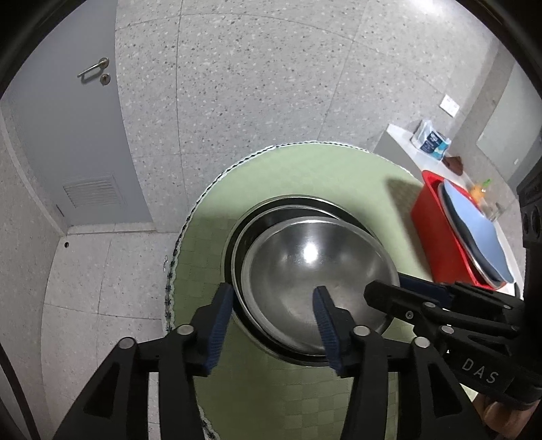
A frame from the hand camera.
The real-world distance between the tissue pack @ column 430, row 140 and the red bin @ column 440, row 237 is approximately 102.0 centimeters.
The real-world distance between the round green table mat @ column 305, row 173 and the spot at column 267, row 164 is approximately 6.4 centimeters.
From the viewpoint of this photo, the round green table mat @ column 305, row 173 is 34.2 centimeters away.
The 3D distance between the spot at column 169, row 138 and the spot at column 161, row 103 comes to 18.2 centimeters.
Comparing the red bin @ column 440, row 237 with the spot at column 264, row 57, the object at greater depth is the spot at column 264, row 57.
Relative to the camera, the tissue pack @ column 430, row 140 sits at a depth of 86.1 centimeters.
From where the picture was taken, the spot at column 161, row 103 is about 66.4 centimeters away.
